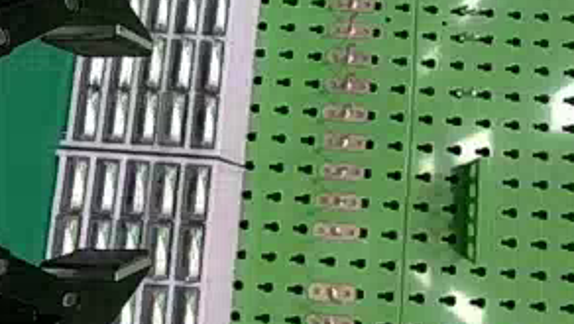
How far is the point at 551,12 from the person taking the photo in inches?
27.31

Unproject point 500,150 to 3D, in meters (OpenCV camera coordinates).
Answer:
(0.362, -0.020, 0.684)

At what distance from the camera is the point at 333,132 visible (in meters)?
0.72

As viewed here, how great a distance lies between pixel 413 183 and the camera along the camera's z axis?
69.8 centimetres

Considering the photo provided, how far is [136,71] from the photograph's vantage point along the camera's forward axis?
613mm

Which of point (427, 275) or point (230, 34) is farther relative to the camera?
point (427, 275)

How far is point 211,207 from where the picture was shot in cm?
57.7

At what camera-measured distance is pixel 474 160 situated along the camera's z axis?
0.65m

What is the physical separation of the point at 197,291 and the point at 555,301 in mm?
562

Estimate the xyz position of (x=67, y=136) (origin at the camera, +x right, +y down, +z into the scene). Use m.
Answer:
(-0.301, -0.036, 0.620)

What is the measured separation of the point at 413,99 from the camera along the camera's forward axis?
0.71m

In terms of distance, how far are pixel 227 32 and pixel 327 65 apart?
0.672ft

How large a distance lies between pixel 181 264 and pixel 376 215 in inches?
12.42

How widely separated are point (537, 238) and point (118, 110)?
67.6cm

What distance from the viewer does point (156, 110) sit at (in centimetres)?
60.3

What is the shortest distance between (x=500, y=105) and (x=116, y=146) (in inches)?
23.90

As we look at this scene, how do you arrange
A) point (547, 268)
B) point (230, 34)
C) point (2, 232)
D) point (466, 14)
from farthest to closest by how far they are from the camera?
point (466, 14), point (547, 268), point (230, 34), point (2, 232)

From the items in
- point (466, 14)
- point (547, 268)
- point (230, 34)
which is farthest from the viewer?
point (466, 14)

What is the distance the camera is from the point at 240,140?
70.3 centimetres

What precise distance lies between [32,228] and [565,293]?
2.601 feet

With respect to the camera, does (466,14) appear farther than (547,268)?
Yes

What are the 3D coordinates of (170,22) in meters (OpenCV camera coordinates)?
(-0.163, -0.198, 0.616)

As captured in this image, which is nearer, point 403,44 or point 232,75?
point 232,75
